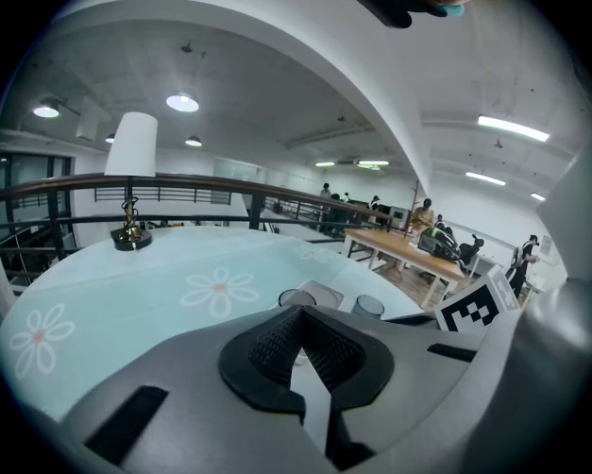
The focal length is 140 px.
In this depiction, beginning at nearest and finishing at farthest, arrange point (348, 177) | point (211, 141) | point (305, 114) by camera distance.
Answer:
point (305, 114) → point (211, 141) → point (348, 177)

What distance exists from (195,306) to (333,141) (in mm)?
5572

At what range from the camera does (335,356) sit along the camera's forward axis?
0.211 ft

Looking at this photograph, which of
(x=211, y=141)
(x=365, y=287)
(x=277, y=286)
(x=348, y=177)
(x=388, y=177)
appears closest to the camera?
(x=277, y=286)

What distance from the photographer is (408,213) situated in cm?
223.4

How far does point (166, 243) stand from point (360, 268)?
666 millimetres

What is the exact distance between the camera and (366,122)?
286.8 cm

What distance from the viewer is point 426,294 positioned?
168.9 cm

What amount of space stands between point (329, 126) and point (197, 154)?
4.536 meters

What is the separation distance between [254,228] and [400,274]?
2.715 meters

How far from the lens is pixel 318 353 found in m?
0.078

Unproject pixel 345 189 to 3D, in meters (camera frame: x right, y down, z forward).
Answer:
(2.108, -2.059, 5.806)

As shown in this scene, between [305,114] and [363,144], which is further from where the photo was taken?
[363,144]

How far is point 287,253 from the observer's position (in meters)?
0.505

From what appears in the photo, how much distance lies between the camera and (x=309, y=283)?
314 millimetres

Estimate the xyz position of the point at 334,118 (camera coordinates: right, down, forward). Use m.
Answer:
(1.033, -3.216, 3.146)

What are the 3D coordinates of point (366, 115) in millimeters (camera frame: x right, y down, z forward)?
(821, -1425, 1268)

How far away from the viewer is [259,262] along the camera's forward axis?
40.2cm

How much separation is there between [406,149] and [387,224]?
139.5cm

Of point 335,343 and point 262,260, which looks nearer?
point 335,343

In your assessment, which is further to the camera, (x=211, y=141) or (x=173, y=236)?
(x=211, y=141)

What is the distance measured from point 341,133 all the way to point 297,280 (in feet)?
16.039

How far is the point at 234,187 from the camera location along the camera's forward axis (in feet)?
2.481
